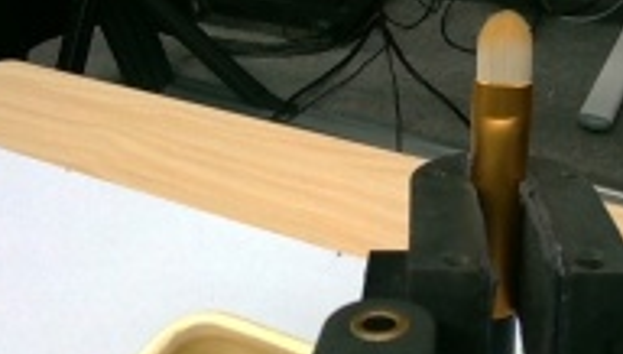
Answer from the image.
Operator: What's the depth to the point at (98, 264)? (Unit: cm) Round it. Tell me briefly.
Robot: The camera is separated from the point at (98, 264) by 41 centimetres.
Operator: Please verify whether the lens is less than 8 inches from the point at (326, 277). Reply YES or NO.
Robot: NO.
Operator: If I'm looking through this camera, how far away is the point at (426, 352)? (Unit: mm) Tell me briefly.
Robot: The point at (426, 352) has a depth from the camera of 67 millimetres.
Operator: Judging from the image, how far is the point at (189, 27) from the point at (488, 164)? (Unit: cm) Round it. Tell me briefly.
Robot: Between the point at (189, 27) and the point at (488, 164), the distance is 152 centimetres.
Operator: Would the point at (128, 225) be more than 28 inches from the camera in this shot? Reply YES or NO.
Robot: NO.
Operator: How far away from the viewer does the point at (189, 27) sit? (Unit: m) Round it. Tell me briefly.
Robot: The point at (189, 27) sits 1.56 metres from the camera.
